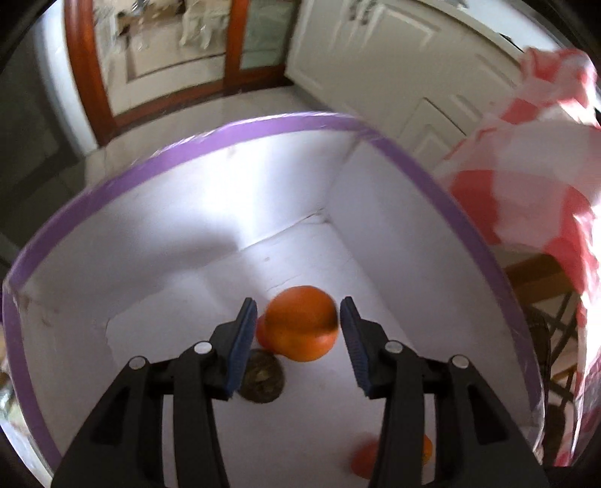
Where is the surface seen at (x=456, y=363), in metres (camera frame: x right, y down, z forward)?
(0.056, 0.042, 0.061)

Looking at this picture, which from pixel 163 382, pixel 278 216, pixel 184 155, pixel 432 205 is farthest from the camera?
pixel 278 216

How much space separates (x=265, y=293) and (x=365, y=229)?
0.323 ft

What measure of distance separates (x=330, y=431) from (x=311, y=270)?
5.73 inches

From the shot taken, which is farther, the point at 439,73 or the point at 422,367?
the point at 439,73

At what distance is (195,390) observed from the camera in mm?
54

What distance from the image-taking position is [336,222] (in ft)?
0.704

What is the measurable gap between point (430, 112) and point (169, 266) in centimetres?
83.9

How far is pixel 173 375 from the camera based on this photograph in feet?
0.207

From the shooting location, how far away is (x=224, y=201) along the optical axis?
0.469 feet

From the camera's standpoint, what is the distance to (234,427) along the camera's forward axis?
13.5 centimetres

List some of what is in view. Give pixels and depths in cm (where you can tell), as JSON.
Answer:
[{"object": "red fruit", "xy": [261, 334]}, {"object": "round orange fruit", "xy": [300, 327], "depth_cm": 10.2}, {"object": "dark brown wrinkled round fruit", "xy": [263, 378], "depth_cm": 13.7}]

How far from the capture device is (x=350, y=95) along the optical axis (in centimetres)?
83.9

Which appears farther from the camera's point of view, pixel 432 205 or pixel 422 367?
pixel 432 205

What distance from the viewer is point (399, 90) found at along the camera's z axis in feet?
2.101

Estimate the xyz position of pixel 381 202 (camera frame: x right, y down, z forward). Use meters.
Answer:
(0.060, -0.032, 0.159)

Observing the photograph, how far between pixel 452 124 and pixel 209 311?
0.812 m

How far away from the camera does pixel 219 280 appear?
18.2 centimetres
